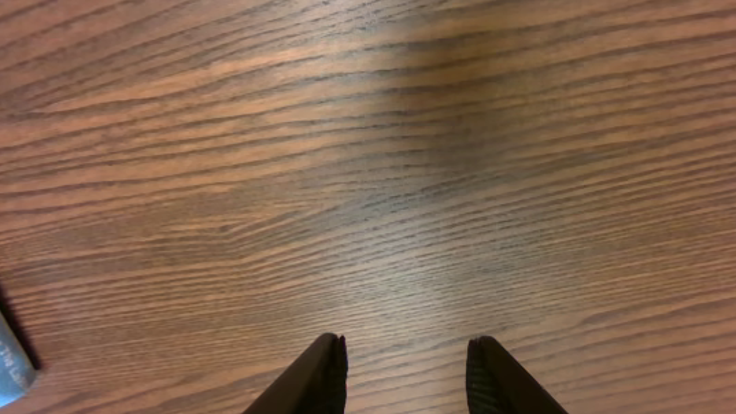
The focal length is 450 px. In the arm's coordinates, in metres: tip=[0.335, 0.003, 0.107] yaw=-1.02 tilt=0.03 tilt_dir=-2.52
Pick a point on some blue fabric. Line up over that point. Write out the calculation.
Blue fabric: at (2, 369)
Where the gripper would land: (405, 159)
Gap right in the image ≈ -0.223 m
Gap up in the image ≈ -0.121 m
Image right, in the arm's axes = (cos(yaw), sin(yaw)) = (cos(-1.02), sin(-1.02)) = (0.523, -0.852)
Image up, in the arm's axes = (-sin(yaw), cos(yaw)) = (0.852, 0.523)
Move = gap right · image right + gap up · image up = -0.223 · (0.523, -0.852) + (-0.121) · (0.852, 0.523) = (-0.220, 0.127) m
Goal = tip + move = (0.335, 0.003) + (-0.220, 0.127) = (0.115, 0.130) m
Distance to move = √((-0.220)² + 0.127²) = 0.254 m
Lined up before the move (within 0.02 m)? 0.254 ≥ 0.02, so no
